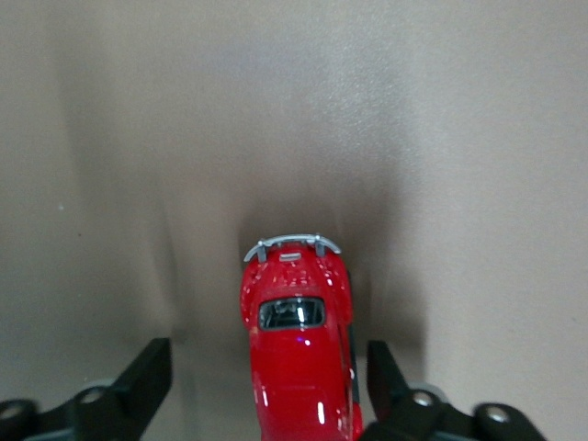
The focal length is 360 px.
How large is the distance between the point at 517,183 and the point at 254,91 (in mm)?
115

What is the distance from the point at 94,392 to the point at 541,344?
17.7cm

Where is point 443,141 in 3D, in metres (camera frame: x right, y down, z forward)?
(0.060, -0.033, 0.145)

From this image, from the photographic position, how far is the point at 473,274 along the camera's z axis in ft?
0.50

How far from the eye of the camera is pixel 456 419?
103 mm

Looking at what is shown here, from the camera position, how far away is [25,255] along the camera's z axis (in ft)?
0.55

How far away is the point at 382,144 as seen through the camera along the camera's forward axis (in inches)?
5.79

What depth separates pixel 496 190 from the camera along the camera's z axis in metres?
0.15

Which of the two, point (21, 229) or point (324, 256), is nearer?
point (324, 256)

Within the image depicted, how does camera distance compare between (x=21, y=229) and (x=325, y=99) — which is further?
(x=21, y=229)

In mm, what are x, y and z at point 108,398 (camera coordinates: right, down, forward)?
(-57, 54, 108)

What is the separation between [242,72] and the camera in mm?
147

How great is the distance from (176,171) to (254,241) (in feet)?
0.15

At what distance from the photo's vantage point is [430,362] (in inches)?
6.35

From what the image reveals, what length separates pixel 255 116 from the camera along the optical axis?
0.490ft

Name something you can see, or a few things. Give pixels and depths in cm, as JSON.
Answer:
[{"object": "toy", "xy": [299, 367], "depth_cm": 12.1}]

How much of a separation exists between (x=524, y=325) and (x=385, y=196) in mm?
85
